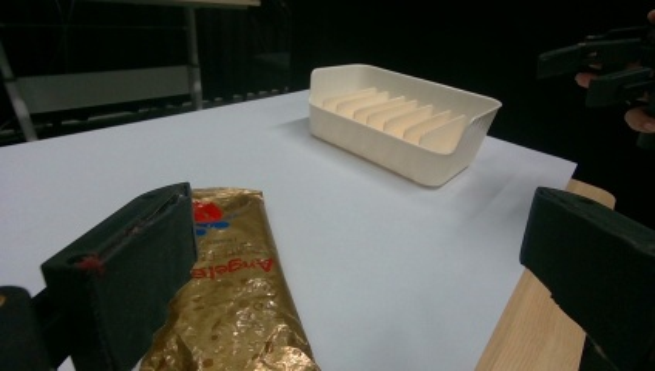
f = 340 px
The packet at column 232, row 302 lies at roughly twenty centimetres from the camera.
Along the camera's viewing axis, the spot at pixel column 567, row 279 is eight centimetres out.
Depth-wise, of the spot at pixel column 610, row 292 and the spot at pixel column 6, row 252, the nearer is the spot at pixel column 610, row 292.
